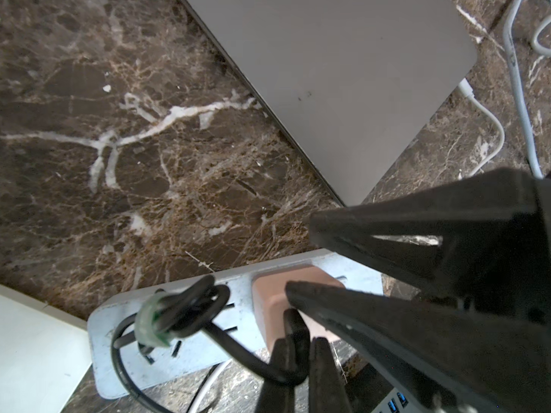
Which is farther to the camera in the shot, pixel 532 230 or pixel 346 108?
pixel 346 108

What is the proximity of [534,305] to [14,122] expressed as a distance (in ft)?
0.77

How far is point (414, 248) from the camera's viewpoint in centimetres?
11.8

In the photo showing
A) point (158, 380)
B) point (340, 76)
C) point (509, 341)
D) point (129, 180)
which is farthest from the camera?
point (340, 76)

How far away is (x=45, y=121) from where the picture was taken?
151 mm

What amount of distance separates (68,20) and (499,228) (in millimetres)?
230

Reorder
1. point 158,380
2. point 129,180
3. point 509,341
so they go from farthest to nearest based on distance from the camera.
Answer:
point 129,180
point 158,380
point 509,341

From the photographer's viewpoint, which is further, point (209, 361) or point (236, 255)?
point (236, 255)

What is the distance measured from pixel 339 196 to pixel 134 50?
0.16 metres

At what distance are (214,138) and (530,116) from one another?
0.37 m

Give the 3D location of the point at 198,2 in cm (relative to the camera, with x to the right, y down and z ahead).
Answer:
(-4.6, -11.8, 16.2)

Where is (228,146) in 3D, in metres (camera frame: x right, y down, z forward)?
(-0.031, -0.038, 0.178)

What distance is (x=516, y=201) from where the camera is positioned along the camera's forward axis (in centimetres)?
7.3

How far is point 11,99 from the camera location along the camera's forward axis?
0.15m

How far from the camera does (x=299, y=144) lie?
17.8cm

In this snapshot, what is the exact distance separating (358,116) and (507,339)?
167mm

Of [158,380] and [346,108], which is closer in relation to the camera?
[158,380]

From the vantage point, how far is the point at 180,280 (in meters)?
0.17

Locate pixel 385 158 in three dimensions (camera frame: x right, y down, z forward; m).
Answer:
(0.090, -0.037, 0.199)

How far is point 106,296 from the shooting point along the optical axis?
0.514 ft

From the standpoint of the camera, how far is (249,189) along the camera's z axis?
181 millimetres

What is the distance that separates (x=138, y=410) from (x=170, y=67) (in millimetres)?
197

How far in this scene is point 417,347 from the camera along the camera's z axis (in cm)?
6.5
